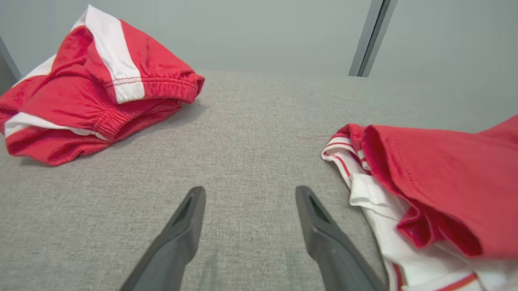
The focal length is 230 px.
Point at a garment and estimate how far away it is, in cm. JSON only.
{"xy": [114, 83], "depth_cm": 18.2}
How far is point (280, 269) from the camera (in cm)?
13.2
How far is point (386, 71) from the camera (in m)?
0.648
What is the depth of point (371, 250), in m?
0.141
